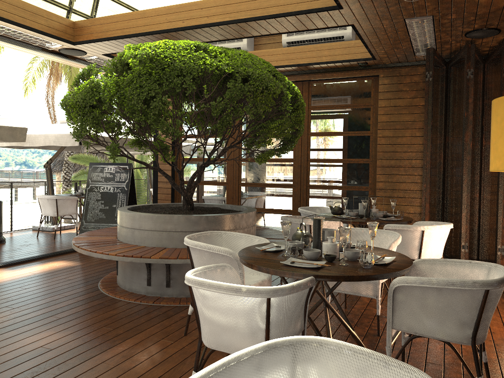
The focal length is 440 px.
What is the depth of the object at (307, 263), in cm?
264.6
